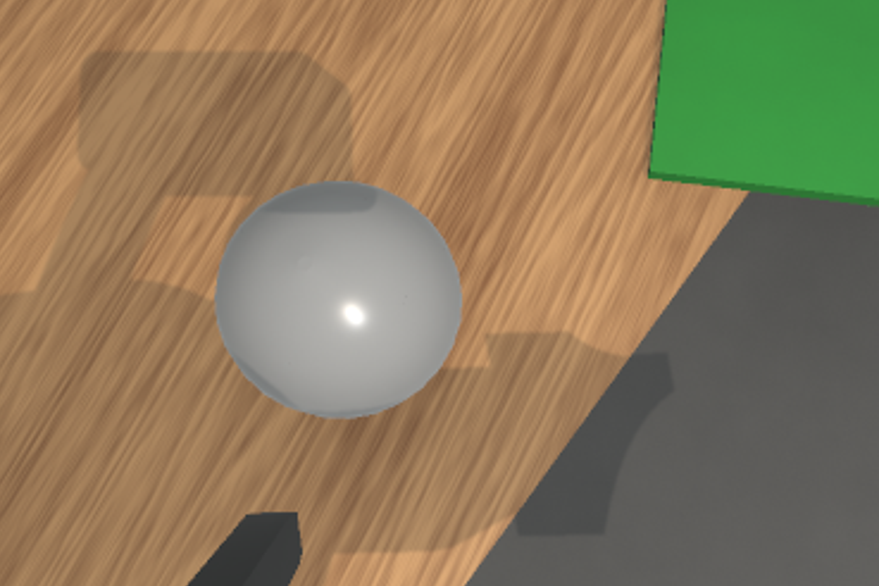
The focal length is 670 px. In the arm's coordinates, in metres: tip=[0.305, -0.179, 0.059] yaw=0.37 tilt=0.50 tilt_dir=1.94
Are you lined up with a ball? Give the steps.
Ball: at (339, 298)
Where the gripper would land: (571, 505)
Offset right in the image: about -0.049 m
Offset up in the image: about 0.044 m
Image right, in the arm's axes = (cos(yaw), sin(yaw)) = (cos(0.37), sin(0.37)) = (0.932, 0.362)
Image up, in the arm's axes = (-sin(yaw), cos(yaw)) = (-0.362, 0.932)
Move = offset right * image right + offset up * image up = -0.049 * (0.932, 0.362) + 0.044 * (-0.362, 0.932) = (-0.062, 0.023) m
Target = tip + move = (0.305, -0.179) + (-0.062, 0.023) = (0.243, -0.156) m
Length of the move = sqrt((-0.062)^2 + 0.023^2) = 0.066 m
Lined up (within 0.02 m)? 0.066 >= 0.02, so no
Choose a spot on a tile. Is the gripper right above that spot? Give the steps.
Tile: at (782, 82)
Where the gripper would land: (571, 505)
Offset right in the image: about 0.068 m
Offset up in the image: about 0.124 m
Image right, in the arm's axes = (cos(yaw), sin(yaw)) = (cos(0.37), sin(0.37)) = (0.932, 0.362)
Image up, in the arm's axes = (-sin(yaw), cos(yaw)) = (-0.362, 0.932)
Move = offset right * image right + offset up * image up = 0.068 * (0.932, 0.362) + 0.124 * (-0.362, 0.932) = (0.018, 0.140) m
Target = tip + move = (0.305, -0.179) + (0.018, 0.140) = (0.323, -0.039) m
Length of the move = sqrt(0.018^2 + 0.140^2) = 0.141 m
Lined up (within 0.02 m)? 0.141 >= 0.02, so no
